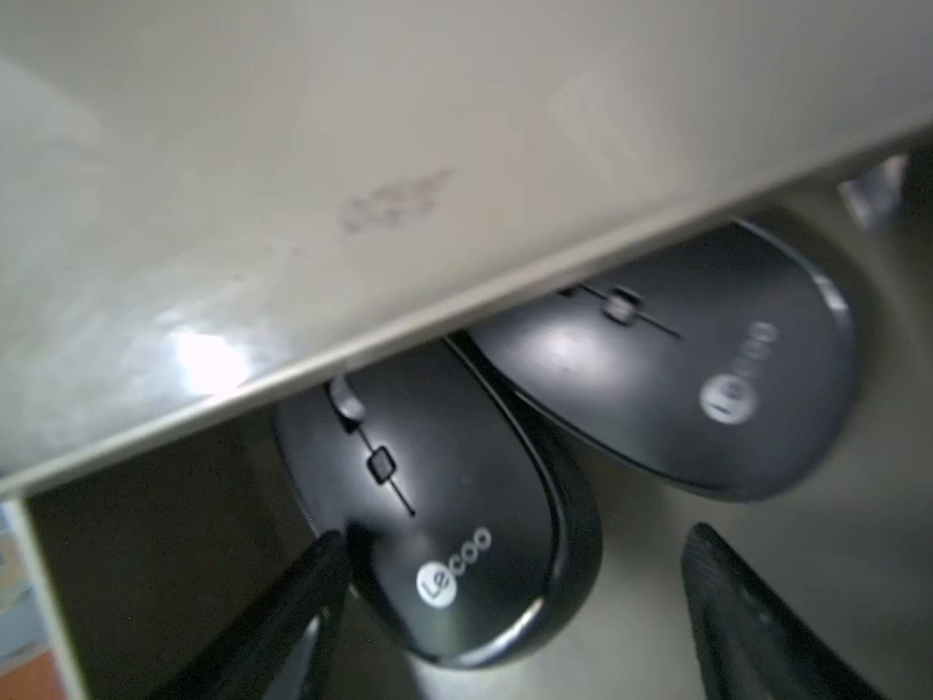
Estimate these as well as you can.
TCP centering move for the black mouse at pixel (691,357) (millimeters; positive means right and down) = +38, -44
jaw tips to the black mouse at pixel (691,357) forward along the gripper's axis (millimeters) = 13
